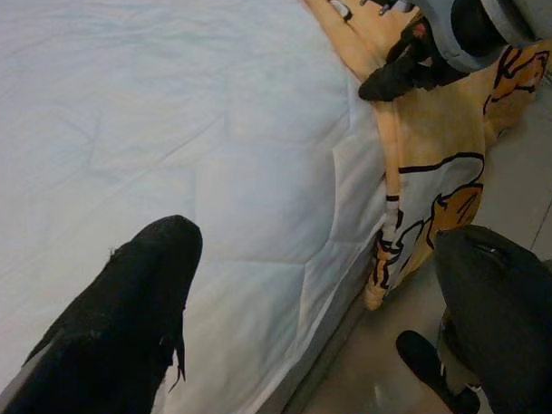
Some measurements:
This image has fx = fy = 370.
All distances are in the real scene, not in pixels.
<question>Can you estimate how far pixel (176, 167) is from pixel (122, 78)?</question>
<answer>It's about 13.5 centimetres.</answer>
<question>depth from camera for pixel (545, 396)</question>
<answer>About 6.0 centimetres.</answer>
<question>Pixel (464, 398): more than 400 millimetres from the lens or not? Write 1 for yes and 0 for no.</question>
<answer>1</answer>
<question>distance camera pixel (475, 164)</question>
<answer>Close to 46.5 centimetres.</answer>
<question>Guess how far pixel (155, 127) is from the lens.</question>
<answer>Somewhere near 34.1 centimetres.</answer>
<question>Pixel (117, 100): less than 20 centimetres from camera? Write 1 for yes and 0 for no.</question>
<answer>0</answer>
